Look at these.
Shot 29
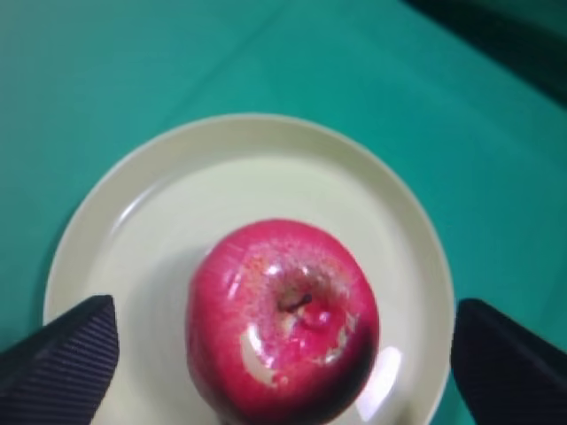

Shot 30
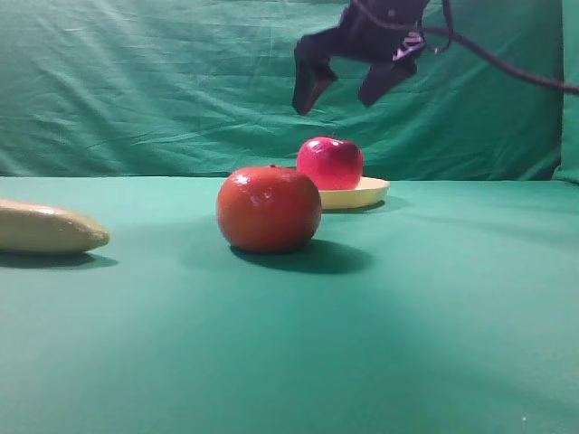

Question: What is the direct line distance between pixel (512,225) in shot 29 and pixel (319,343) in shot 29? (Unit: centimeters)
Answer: 17 cm

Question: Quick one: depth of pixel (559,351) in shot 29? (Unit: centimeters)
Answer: 9 cm

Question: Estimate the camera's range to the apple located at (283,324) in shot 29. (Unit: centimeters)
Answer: 15 cm

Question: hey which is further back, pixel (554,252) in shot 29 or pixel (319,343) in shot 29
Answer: pixel (554,252) in shot 29

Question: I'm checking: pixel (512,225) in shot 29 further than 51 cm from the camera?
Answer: no

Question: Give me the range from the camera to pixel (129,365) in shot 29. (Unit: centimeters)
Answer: 20 cm

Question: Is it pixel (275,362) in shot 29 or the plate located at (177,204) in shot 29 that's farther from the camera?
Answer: the plate located at (177,204) in shot 29

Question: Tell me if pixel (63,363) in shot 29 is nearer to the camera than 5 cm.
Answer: no

